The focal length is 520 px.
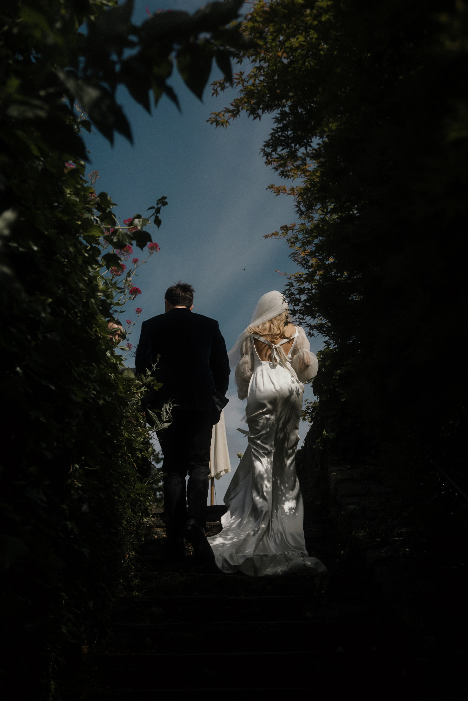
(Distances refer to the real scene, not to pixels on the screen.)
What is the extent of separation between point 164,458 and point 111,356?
66.6 inches

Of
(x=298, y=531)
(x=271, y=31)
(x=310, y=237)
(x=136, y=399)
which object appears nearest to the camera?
(x=271, y=31)

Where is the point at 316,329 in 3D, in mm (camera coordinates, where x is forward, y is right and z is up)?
(2570, 409, 104)

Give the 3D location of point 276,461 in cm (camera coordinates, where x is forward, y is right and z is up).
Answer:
(520, 43, -111)

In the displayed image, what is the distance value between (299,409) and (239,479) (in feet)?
3.03

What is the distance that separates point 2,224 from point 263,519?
13.4 feet

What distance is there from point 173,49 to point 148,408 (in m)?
3.40

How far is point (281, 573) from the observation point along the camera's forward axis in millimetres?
3973

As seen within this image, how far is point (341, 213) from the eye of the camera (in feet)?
7.29

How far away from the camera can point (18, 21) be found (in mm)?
1221

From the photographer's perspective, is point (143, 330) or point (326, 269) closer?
point (326, 269)

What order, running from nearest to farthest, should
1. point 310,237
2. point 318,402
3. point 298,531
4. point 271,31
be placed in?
1. point 271,31
2. point 310,237
3. point 298,531
4. point 318,402

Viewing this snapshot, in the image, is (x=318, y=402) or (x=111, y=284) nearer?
(x=111, y=284)

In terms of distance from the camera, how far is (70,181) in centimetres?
183

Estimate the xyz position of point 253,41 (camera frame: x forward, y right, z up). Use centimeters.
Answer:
(125, 5, 75)

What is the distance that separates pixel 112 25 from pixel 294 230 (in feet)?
8.74

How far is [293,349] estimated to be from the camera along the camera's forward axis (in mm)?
5457

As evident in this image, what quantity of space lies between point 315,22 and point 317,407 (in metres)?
4.99

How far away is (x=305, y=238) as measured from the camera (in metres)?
2.72

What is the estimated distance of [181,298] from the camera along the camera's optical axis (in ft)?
15.4

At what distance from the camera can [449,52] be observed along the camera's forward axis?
2.80ft

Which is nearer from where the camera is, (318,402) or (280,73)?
(280,73)

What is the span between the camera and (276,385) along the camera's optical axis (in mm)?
5117
